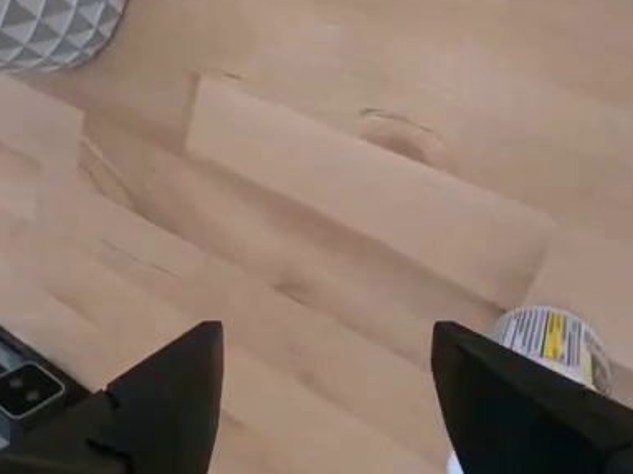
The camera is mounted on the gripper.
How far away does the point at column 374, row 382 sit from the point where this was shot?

278 mm.

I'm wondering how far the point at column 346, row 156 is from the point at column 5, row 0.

170 mm.

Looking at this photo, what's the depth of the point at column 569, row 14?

210 mm.

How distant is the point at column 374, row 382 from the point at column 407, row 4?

180 mm.

